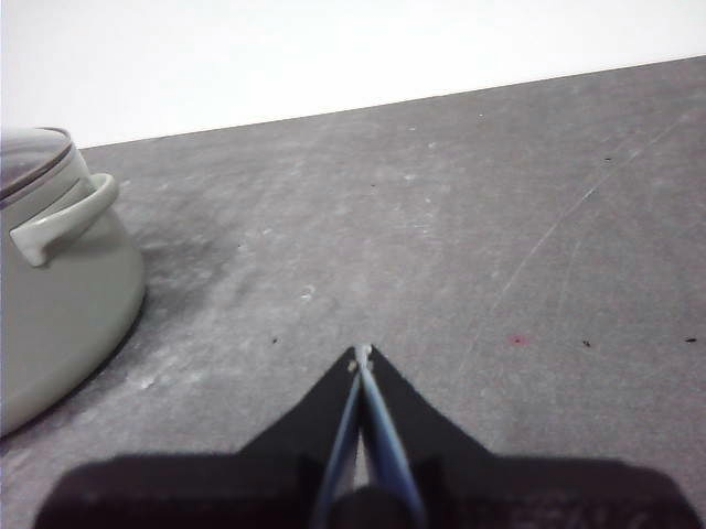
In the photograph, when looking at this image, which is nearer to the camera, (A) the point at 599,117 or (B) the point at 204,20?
(A) the point at 599,117

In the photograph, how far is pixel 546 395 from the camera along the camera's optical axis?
0.850 feet

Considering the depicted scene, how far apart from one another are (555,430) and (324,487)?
0.198 meters

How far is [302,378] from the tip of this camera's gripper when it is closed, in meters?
0.181

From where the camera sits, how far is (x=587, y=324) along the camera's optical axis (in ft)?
0.964

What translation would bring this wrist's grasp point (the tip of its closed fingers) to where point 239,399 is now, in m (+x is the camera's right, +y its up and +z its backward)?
(-0.074, -0.057, -0.168)

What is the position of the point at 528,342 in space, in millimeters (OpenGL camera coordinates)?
(98, -46, -292)

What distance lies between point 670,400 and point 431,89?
0.596 meters

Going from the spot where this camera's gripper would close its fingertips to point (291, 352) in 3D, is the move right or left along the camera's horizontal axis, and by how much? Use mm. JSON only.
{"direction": "left", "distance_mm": 46}

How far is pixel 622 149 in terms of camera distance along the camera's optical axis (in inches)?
18.56

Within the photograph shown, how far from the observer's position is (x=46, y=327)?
0.966ft

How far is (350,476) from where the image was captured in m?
0.110

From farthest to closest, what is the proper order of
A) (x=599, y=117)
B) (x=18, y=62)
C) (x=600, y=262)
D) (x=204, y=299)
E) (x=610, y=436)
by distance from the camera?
(x=18, y=62), (x=599, y=117), (x=204, y=299), (x=600, y=262), (x=610, y=436)

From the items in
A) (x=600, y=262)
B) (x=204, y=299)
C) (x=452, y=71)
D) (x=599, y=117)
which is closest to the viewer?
(x=600, y=262)

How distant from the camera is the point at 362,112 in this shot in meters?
0.743

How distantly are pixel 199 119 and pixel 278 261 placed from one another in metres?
0.518

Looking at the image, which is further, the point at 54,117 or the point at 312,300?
the point at 54,117

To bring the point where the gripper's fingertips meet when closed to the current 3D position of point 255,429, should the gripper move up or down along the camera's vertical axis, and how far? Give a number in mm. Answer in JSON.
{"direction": "down", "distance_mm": 68}

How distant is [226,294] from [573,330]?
25.8cm

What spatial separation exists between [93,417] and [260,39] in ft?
2.007

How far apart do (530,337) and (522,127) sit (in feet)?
1.142

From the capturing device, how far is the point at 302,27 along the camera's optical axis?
72.6 cm

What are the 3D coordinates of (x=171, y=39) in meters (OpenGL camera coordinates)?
(-0.293, 0.346, -0.770)

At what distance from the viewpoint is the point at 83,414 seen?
318 millimetres

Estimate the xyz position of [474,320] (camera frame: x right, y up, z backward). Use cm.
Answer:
(7.2, -3.7, -31.7)

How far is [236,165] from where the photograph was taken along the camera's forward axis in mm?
657

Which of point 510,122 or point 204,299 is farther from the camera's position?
point 510,122
